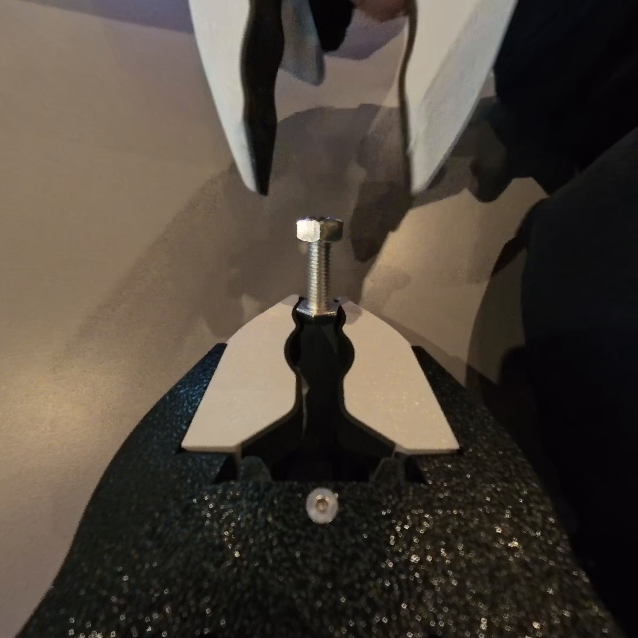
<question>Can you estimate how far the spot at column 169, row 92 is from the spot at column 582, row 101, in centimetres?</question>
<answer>26.1 centimetres</answer>
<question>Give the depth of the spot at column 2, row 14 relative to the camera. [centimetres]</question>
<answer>19.1 centimetres</answer>
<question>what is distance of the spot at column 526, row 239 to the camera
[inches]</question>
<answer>6.7 inches</answer>
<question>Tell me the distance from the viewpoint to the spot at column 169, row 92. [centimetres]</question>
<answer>18.4 centimetres</answer>
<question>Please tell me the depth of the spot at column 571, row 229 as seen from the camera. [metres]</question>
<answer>0.110 metres</answer>
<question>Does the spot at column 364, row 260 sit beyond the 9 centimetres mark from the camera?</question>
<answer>yep</answer>
